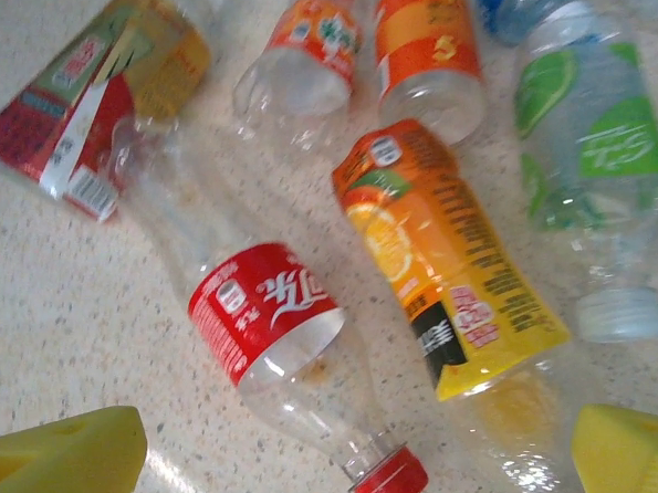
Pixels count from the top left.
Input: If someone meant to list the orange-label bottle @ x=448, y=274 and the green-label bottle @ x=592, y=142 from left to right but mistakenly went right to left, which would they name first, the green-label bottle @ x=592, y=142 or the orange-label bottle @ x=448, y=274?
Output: The green-label bottle
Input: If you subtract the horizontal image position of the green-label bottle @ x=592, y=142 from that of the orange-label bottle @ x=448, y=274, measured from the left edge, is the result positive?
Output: No
